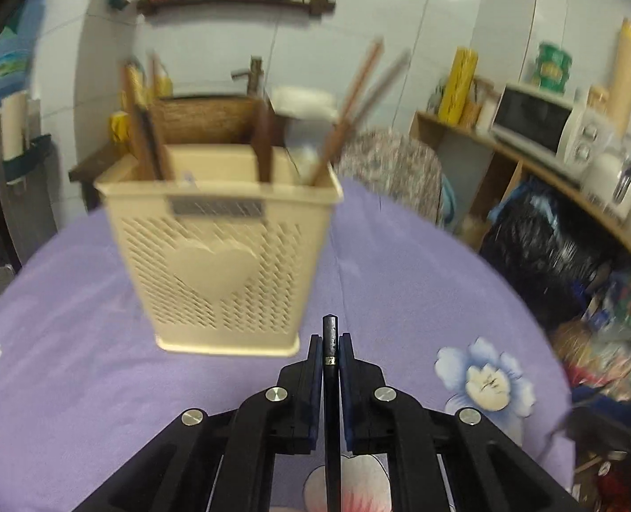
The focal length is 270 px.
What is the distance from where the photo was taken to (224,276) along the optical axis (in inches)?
6.46

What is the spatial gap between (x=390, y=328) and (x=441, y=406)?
0.100 meters

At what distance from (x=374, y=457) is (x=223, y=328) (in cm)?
15.6

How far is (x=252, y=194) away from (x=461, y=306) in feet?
1.007

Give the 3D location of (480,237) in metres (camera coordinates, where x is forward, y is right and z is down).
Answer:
(0.922, 0.637, -0.082)

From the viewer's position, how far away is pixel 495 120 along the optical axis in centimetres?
77.1

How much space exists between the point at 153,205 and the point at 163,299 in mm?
77

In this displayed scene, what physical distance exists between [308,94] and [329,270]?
48.3 centimetres

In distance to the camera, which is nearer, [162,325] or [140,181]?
[140,181]

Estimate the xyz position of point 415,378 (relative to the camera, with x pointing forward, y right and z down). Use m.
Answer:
(0.228, 0.095, 0.116)

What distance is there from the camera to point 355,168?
29.57 inches

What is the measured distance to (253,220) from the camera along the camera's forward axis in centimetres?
14.2

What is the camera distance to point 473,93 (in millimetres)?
864

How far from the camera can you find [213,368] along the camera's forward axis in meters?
0.206

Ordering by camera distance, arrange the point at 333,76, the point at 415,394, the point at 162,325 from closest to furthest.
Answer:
the point at 162,325 → the point at 415,394 → the point at 333,76

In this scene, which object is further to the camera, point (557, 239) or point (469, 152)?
point (469, 152)

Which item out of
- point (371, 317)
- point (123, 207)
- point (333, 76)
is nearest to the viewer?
point (123, 207)

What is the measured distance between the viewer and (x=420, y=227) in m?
0.470

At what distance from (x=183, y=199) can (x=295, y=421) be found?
116 millimetres

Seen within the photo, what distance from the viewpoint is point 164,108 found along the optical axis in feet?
1.816

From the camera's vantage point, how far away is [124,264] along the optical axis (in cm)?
27.3

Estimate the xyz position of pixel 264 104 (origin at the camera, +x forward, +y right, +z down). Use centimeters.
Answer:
(16.4, -3.6, -10.3)

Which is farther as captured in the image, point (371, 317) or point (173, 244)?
point (371, 317)
